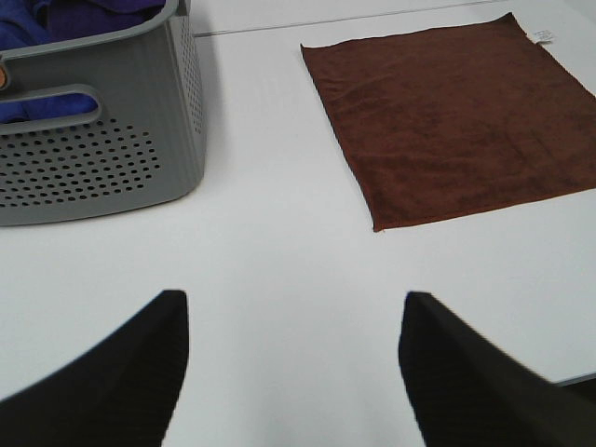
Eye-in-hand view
[request] Figure out the distance from the fingertips to the basket near (131, 154).
(1) 19.0 centimeters
(2) 33.7 centimeters
[reply] (2)
